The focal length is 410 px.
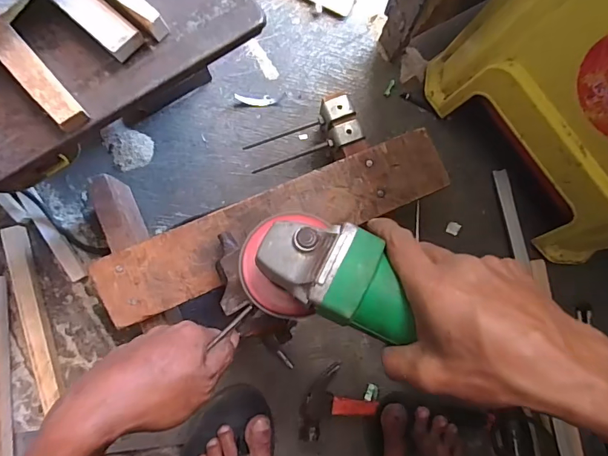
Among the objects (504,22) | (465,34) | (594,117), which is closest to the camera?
(594,117)

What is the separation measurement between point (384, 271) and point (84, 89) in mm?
286

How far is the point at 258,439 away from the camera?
525mm

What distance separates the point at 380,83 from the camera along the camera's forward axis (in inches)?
24.05

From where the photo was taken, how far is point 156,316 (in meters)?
0.488

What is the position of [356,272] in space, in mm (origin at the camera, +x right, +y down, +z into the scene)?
(36, 30, 273)

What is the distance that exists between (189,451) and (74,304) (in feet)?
0.796

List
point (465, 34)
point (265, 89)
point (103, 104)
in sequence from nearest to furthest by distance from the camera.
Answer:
point (103, 104), point (465, 34), point (265, 89)

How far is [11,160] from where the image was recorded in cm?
34.7

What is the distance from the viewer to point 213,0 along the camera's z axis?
1.182ft

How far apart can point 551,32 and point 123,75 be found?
0.402 meters

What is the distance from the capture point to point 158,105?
593 mm

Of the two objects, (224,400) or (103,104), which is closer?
(103,104)

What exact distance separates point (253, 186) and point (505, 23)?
37.5 cm

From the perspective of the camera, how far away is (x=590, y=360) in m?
0.215

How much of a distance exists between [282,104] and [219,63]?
106 millimetres

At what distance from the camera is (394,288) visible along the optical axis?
10.73 inches

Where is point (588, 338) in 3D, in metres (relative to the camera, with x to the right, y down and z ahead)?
(0.166, 0.065, 0.225)

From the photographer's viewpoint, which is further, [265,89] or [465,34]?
[265,89]

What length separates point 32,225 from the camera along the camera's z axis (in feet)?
1.858

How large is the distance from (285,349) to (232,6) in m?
0.417

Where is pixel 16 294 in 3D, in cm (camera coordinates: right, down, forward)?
(-35.5, 8.3, 54.7)

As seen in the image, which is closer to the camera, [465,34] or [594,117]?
[594,117]
